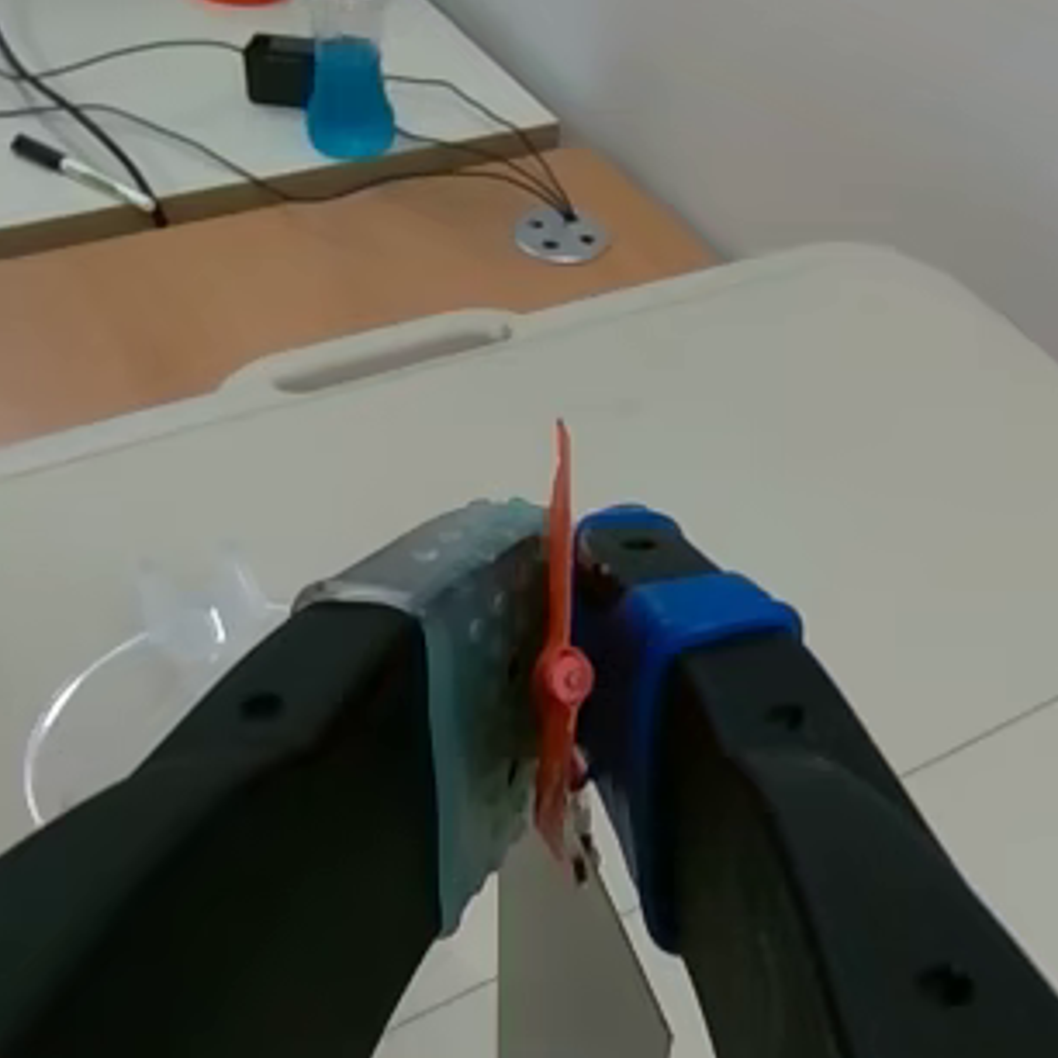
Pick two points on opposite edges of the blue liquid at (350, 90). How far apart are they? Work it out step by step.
Actual span ~ 9.1 cm
Opposite edges: (350, 39), (350, 157)
Span in the image = 157 - 39 = 118 px
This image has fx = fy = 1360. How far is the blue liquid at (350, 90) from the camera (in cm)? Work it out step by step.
Distance from the camera = focal length * actual span / span in the image = 1360 * 9.1 / 118 = 104.9 cm
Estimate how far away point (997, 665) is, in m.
0.48
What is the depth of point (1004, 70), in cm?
76.7
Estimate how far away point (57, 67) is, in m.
1.11
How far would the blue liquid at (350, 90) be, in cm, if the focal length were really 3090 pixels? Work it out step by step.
Distance from the camera = focal length * actual span / span in the image = 3090 * 9.1 / 118 = 238.3 cm
